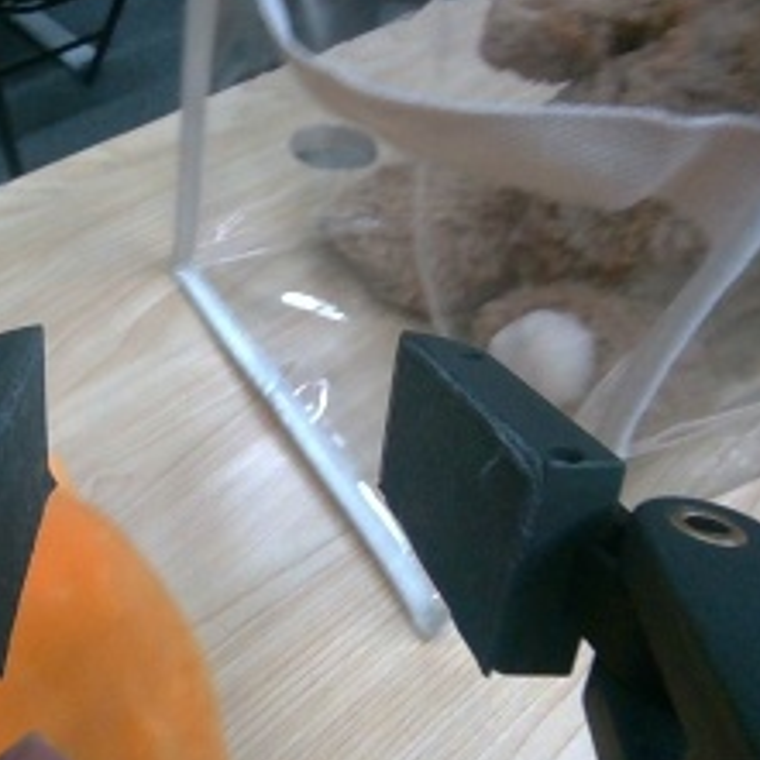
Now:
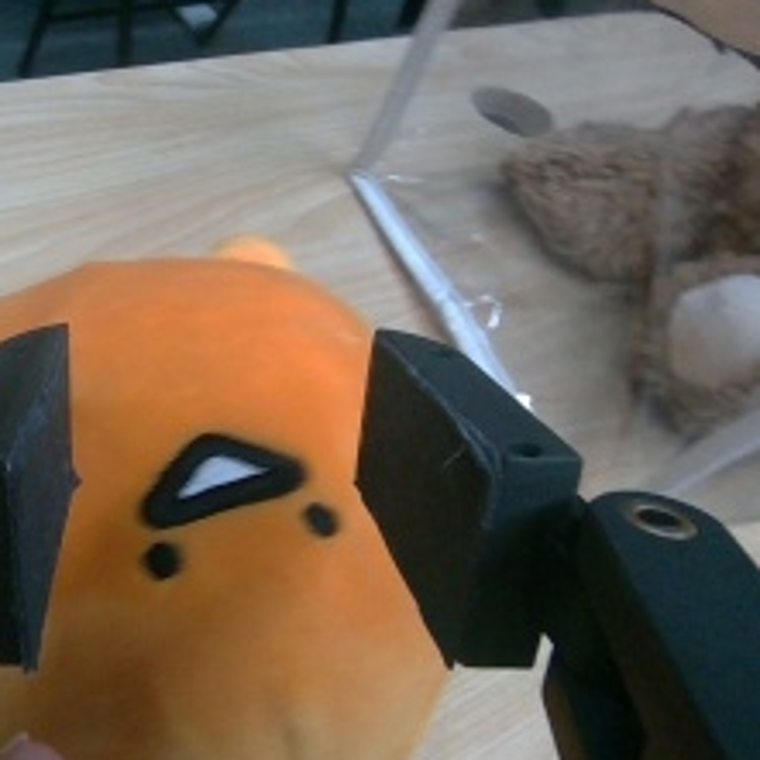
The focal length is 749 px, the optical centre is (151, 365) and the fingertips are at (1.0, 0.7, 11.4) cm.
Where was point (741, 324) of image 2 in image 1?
[541, 368]
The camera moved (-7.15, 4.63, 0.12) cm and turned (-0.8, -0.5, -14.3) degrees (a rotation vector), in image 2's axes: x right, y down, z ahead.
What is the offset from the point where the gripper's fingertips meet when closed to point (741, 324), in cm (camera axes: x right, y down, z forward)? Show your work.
Match in image 1: (541, 368)
Lens distortion: small
With the camera's turn undone = (541, 368) rotated by (0.8, 0.5, 14.3) degrees = (537, 455)
Disparity in x = 537 − 741 = -204 px
Pixels from centre = 537 − 151 = 386 px
Depth = (focal length × move right − pixels from centre × move ahead) ÷ disparity = (749 × (-7.15) − 386 × 0.12) ÷ (-204) = (-5355.35 − 46.32) ÷ (-204) = -5401.67 ÷ (-204) = 26.5 cm
Right of the camera ≈ 21.1 cm
Down from the camera ≈ -1.5 cm
Offset = (right, down, depth) − fingertips = (21.1, -1.5, 26.5) − (1.0, 0.7, 11.4) = (20.1, -2.2, 15.1) cm
Is that point where the fingertips would close? no
